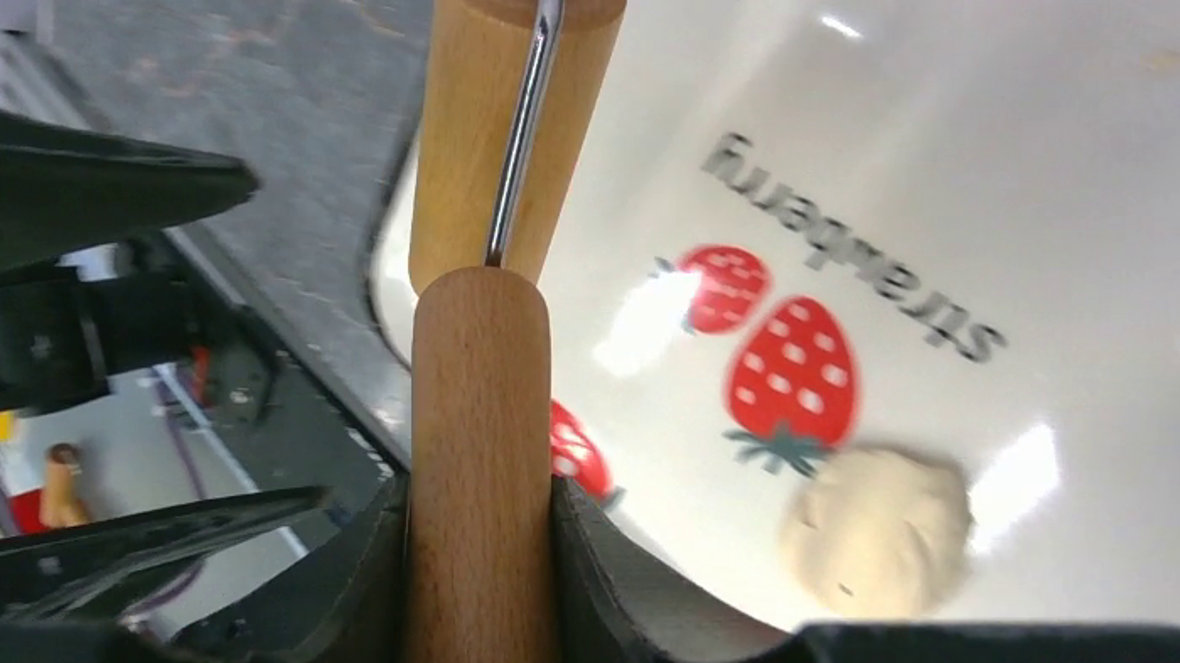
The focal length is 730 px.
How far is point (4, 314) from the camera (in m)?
0.387
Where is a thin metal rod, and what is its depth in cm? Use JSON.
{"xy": [504, 220], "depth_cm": 15.3}
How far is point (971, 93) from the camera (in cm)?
20.3
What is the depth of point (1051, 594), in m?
0.223
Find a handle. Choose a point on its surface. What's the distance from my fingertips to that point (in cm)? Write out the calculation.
Where the fingertips would meet: at (482, 491), depth ≈ 14.9 cm
Handle: at (445, 245), depth ≈ 19.0 cm
Forward = object depth − fingertip depth = 19.0 − 14.9 = 4.1 cm
Right of the fingertips ≈ -1.0 cm
Down from the fingertips ≈ -5.9 cm
Straight-line distance = √(forward² + right² + down²) = √(4.1² + (-1.0)² + (-5.9)²) = 7.3 cm
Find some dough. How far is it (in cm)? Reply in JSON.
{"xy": [877, 522], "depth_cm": 24.6}
